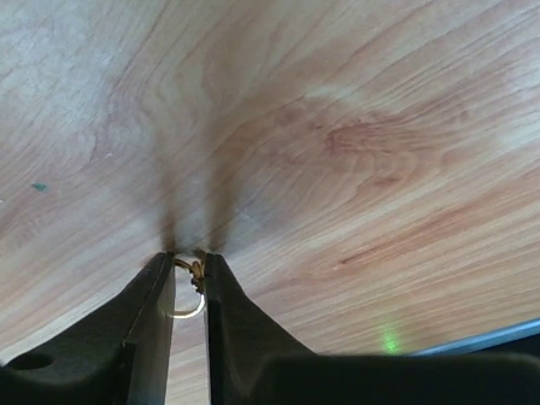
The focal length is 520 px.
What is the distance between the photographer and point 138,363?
0.077 m

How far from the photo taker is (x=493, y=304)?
180mm

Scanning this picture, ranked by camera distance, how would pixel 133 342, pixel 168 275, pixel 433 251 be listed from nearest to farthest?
pixel 133 342, pixel 168 275, pixel 433 251

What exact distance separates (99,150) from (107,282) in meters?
0.060

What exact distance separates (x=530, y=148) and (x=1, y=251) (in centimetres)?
14.2

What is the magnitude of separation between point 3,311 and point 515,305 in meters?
0.175

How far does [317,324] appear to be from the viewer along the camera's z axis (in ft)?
0.618

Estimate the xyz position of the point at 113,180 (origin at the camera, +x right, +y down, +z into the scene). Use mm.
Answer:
(-39, -6, 124)

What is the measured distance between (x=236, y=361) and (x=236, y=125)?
56 mm

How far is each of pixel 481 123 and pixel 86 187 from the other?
0.092 meters

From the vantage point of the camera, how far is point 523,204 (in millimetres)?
139

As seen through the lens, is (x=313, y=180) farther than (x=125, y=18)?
Yes

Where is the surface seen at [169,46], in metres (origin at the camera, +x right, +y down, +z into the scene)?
(-0.019, -0.030, 0.096)

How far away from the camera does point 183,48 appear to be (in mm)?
97

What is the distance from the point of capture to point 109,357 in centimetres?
7.3

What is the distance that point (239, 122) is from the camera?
112 mm

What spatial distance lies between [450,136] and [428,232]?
0.036 m

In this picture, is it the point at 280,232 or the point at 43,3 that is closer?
the point at 43,3

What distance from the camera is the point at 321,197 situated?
5.24 inches

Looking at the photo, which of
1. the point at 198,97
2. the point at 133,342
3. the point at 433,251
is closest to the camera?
the point at 133,342

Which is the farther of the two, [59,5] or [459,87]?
[459,87]

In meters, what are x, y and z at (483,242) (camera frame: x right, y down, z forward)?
(0.059, 0.011, 0.152)

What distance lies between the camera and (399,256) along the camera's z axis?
15.6 centimetres
